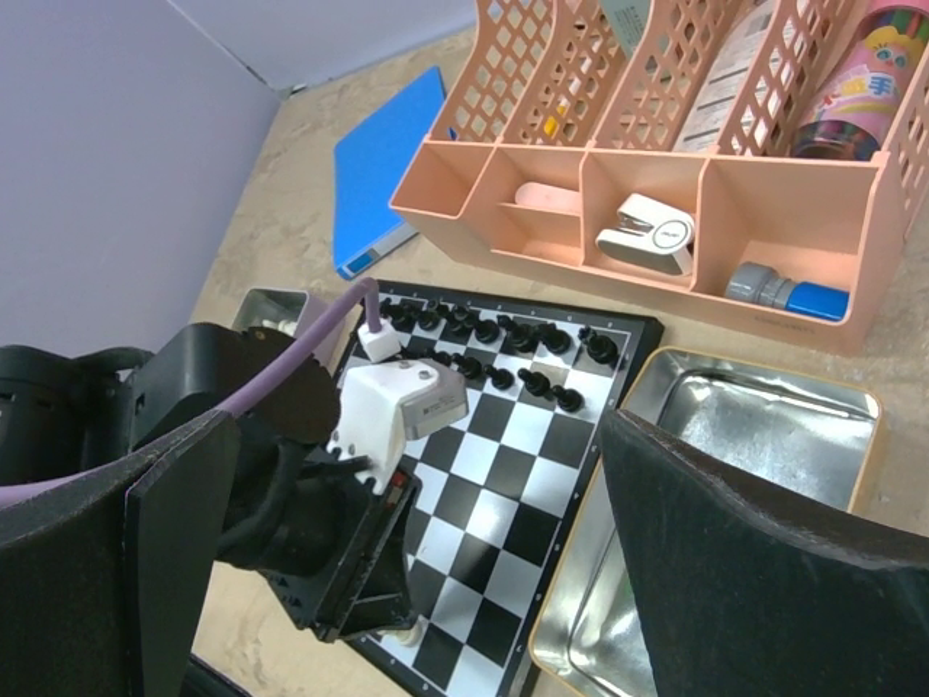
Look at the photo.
Operator: What is the lateral distance, with direction, from the gripper tips to the pawn seen at (568, 395)?
Robot: right by 96 mm
Operator: How far must I push the gripper forward so the fingertips line up with the metal tray seen at (790, 424)?
Robot: 103 mm
Operator: Estimate how much forward motion is left before the fingertips draw level with the board seen at (504, 465).
Robot: 130 mm
Operator: what's the side-to-side gap from the fingers to the board seen at (504, 465)
Robot: right by 56 mm
Operator: The metal tray seen at (790, 424), left of the hand or right of it?
Robot: right
Operator: Horizontal alignment with the bottle seen at (849, 115) requires moving which way, left or right?
Robot: right
